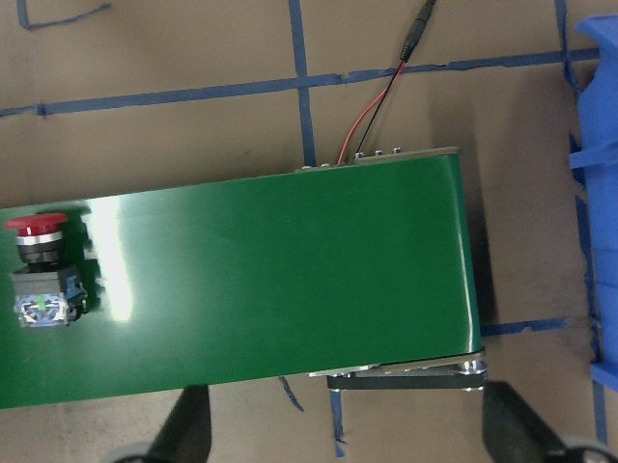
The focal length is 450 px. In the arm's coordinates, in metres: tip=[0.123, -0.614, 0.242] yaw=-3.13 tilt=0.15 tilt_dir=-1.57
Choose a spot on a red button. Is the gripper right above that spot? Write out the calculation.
Red button: at (42, 224)
Going straight down, the gripper lands at: (327, 317)
Gap right in the image ≈ -0.207 m
Gap up in the image ≈ 0.074 m
Image right, in the arm's axes = (cos(yaw), sin(yaw)) = (cos(-3.13), sin(-3.13)) = (-1.000, -0.012)
Image up, in the arm's axes = (-sin(yaw), cos(yaw)) = (0.012, -1.000)
Move = gap right · image right + gap up · image up = -0.207 · (-1.000, -0.012) + 0.074 · (0.012, -1.000) = (0.208, -0.072) m
Target = tip + move = (0.123, -0.614) + (0.208, -0.072) = (0.331, -0.686) m
Length of the move = √(0.208² + (-0.072)²) = 0.220 m
Lined up (within 0.02 m)? 0.220 ≥ 0.02, so no
